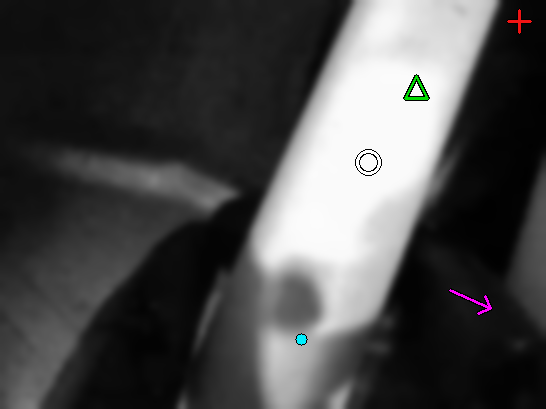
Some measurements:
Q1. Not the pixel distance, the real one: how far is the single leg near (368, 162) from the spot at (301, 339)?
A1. They're about 4.0 cm apart.

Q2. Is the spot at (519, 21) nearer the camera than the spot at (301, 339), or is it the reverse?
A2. The spot at (301, 339) is nearer.

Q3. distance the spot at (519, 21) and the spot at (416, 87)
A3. ~6.2 cm

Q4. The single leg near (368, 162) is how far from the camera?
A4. I'd estimate 7.1 cm.

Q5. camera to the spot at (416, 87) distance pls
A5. Around 7.2 cm.

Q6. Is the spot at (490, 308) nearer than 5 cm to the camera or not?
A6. No.

